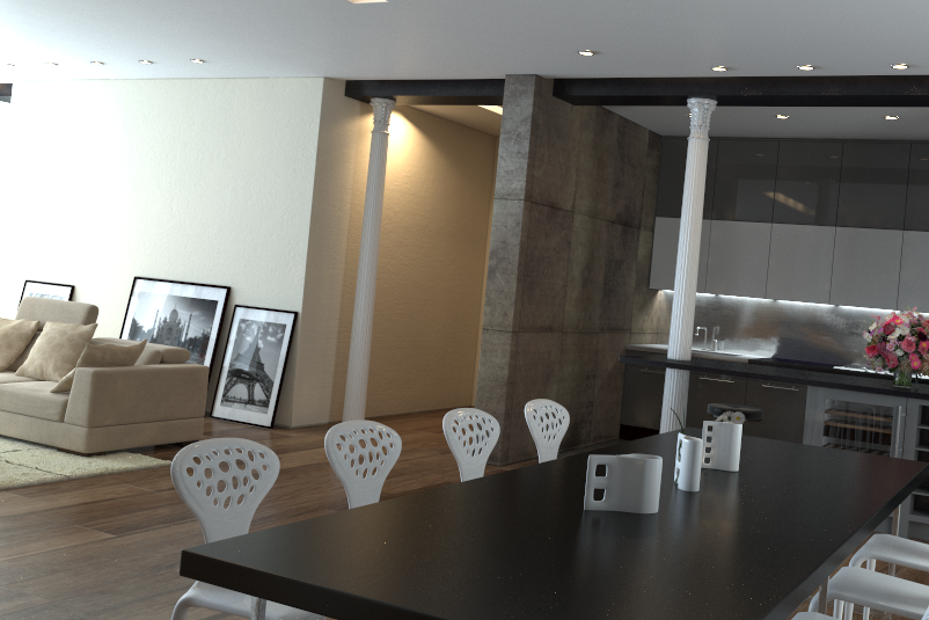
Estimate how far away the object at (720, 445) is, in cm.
407.7
